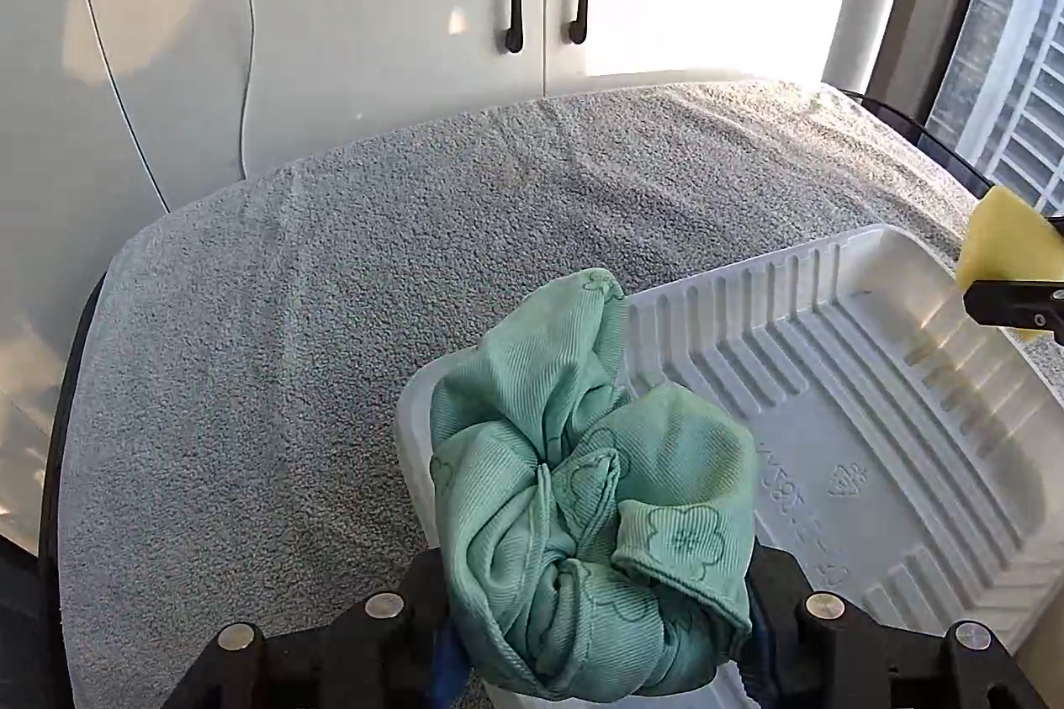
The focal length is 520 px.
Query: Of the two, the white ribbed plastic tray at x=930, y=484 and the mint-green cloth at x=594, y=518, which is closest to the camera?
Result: The mint-green cloth.
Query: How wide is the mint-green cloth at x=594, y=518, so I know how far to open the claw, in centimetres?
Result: 5.7 centimetres.
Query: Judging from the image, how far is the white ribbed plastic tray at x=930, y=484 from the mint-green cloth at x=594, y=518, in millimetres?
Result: 180 millimetres.
